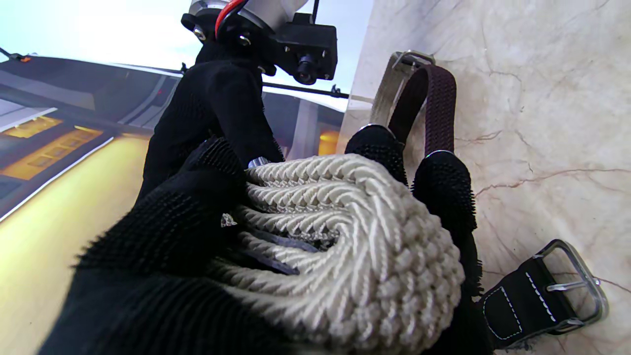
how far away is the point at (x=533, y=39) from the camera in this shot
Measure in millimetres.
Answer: About 187 millimetres
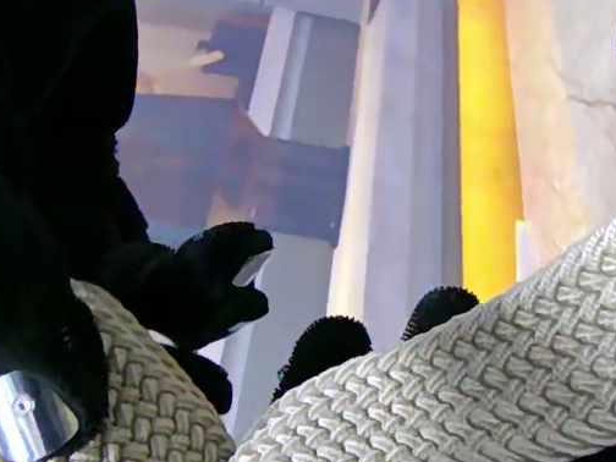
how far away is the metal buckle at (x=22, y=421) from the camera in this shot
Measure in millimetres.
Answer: About 114 millimetres
